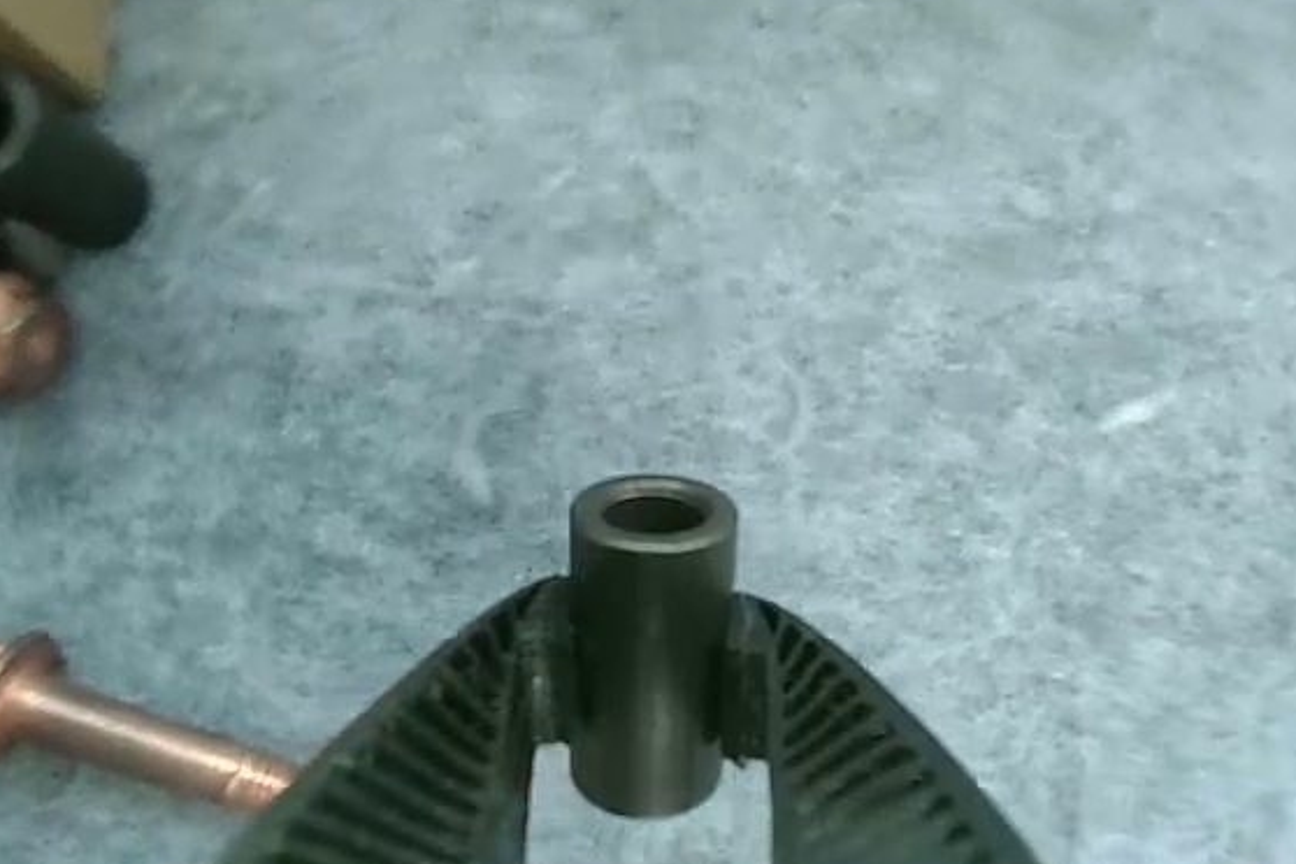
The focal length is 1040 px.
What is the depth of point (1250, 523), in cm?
17.0
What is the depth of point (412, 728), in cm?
9.6
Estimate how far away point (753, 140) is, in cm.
17.6
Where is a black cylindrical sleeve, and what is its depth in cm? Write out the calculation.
Pixel: (653, 556)
Edge pixels: (647, 816), (654, 477)
Size in the image = sqrt((654 - 647)**2 + (816 - 477)**2) = 339 px
True size ~ 3.8 cm
Distance from the camera = focal length * true size / size in the image = 1040 * 3.8 / 339 = 11.7 cm
